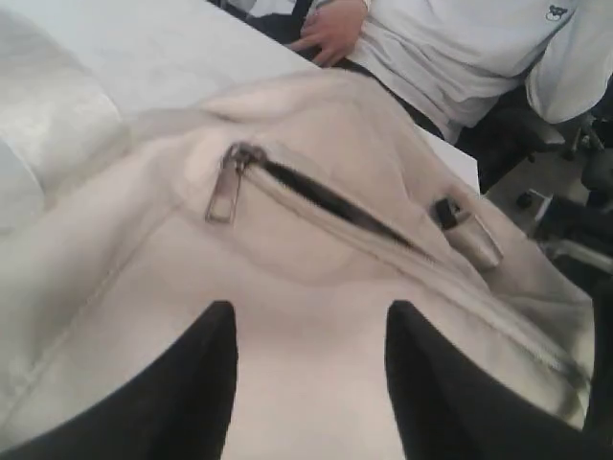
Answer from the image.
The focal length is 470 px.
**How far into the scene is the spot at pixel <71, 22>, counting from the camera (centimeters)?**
44.8 centimeters

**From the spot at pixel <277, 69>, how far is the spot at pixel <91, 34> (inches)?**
8.0 inches

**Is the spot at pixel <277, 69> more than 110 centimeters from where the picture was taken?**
No

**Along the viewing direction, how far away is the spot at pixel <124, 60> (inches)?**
17.7 inches

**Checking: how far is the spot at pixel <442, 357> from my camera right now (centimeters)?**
9.2 centimeters

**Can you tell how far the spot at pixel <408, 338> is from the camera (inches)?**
4.3 inches

